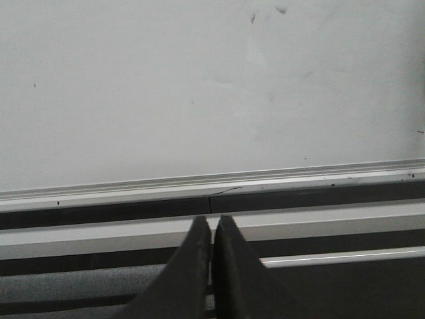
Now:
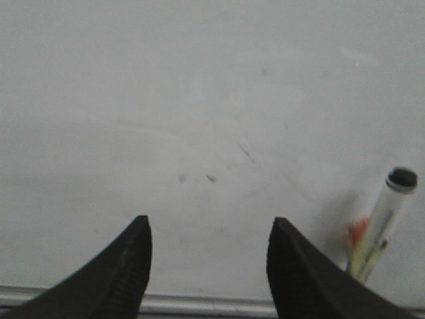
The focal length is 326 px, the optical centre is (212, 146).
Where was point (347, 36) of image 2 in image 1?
out of view
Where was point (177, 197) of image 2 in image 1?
[254, 40]
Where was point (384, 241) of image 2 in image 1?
out of view
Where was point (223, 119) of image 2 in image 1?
out of view
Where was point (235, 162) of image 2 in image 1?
out of view
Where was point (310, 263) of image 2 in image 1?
on the gripper
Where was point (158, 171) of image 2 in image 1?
[230, 14]
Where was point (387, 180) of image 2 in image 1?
out of view
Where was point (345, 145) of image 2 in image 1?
out of view
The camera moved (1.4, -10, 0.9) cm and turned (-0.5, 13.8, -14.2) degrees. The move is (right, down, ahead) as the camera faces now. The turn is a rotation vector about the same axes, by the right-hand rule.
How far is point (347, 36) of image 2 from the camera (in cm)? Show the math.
In image 1: out of view, so can't triangulate
Depth by eye: about 15.8 cm
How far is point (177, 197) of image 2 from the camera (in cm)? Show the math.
In image 1: (254, 40)
Lens distortion: small
With the camera's turn undone = (254, 40) rotated by (0.5, -13.8, 14.2) degrees = (201, 42)
Parallax in y = 42 - 197 = -155 px
Pixels from centre = 42 - 146 = -104 px
Depth = (focal length * move down - pixels from centre * move ahead) / parallax = (326 * (-10) - (-104) * 0.9) / (-155) = (-3260 - (-93.6)) / (-155) = -3166.4 / (-155) = 20.4 cm
